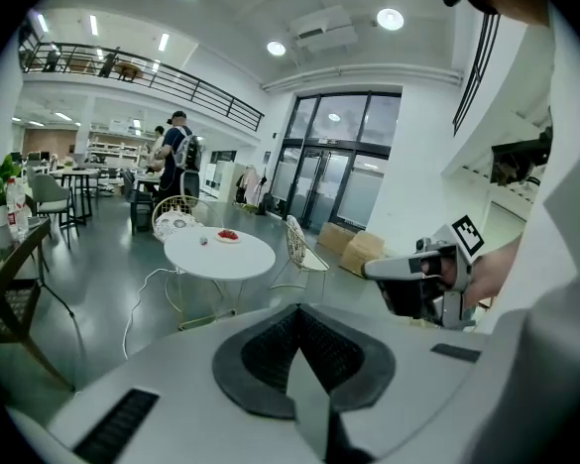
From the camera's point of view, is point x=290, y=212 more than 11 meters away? no
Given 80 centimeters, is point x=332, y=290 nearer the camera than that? no
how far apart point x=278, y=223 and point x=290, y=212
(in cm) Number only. 69.8
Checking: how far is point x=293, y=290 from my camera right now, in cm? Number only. 164.4
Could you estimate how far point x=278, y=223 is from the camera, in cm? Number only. 443.6
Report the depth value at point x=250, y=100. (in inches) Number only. 166.1
